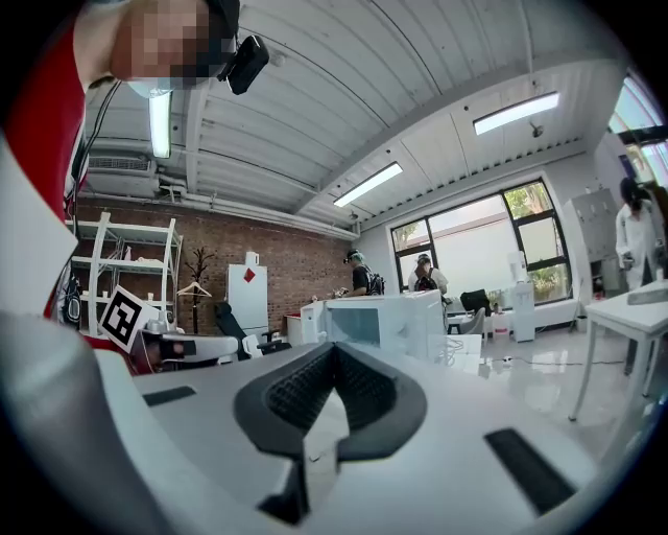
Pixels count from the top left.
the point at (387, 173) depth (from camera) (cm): 182.4
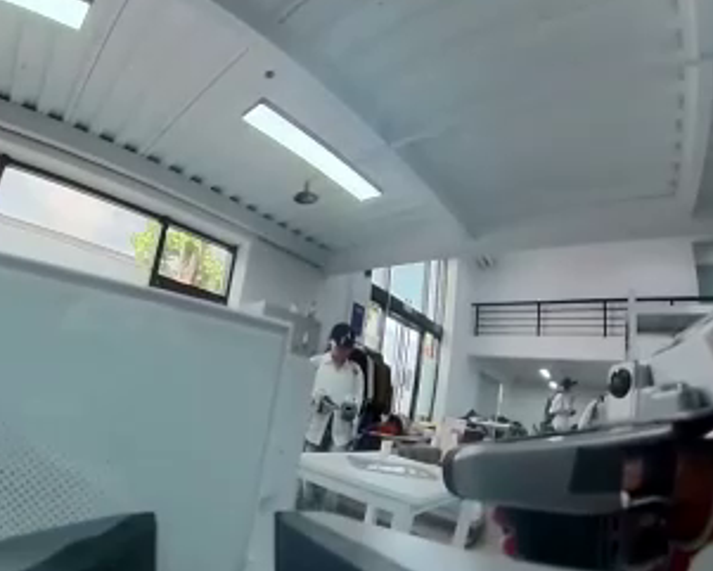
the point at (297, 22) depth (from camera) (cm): 175.1
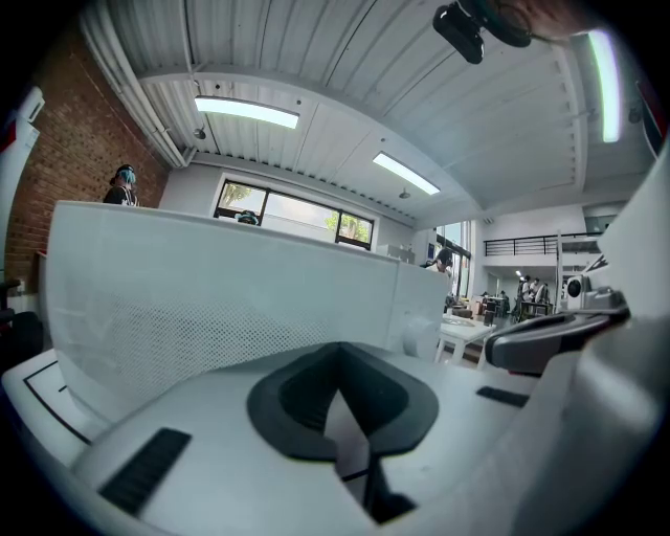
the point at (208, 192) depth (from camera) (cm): 218.5
